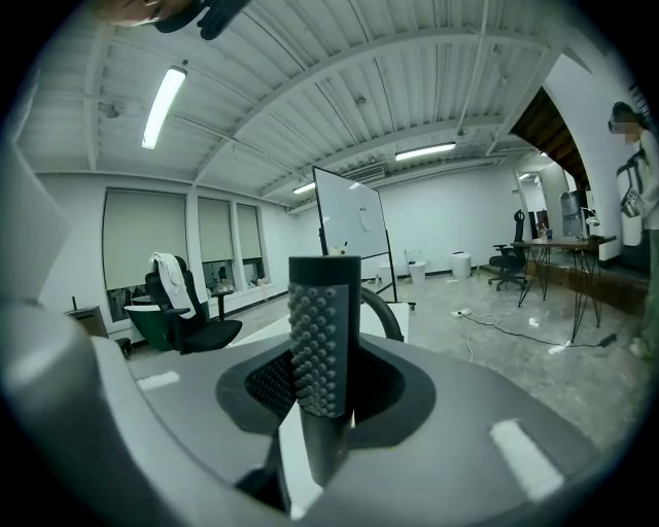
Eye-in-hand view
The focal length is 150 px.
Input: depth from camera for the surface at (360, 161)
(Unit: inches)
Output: 121.2 inches
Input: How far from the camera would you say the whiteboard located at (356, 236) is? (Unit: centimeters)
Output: 154.7 centimeters
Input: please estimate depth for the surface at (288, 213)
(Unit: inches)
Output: 185.4 inches
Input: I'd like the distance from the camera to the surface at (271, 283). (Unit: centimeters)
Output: 396.0 centimeters
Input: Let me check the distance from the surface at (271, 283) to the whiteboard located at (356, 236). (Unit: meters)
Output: 3.152 meters
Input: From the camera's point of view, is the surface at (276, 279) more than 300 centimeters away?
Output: Yes
